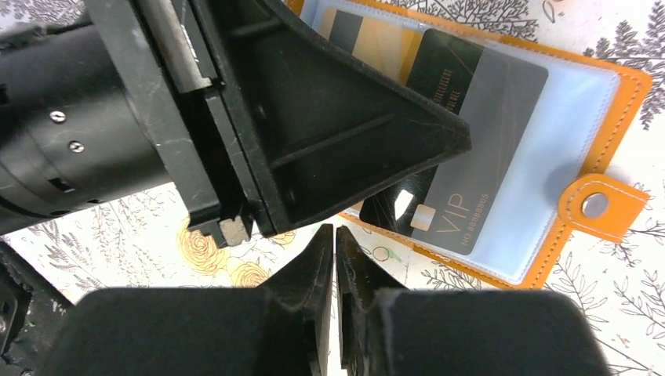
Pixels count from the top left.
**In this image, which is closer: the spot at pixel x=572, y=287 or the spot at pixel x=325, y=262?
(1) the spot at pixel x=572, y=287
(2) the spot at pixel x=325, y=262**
2

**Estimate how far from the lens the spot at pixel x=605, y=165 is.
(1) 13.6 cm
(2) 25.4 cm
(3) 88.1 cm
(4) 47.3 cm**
1

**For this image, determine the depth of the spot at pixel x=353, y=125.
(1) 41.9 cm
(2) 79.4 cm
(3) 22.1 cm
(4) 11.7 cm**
4

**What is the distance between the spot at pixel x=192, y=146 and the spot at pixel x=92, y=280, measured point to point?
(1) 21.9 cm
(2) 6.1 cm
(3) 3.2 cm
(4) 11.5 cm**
1

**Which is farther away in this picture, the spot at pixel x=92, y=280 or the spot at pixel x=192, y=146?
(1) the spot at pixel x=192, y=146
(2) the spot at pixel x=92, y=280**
2

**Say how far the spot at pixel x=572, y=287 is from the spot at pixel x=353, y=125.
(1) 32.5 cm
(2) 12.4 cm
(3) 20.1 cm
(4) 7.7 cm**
2

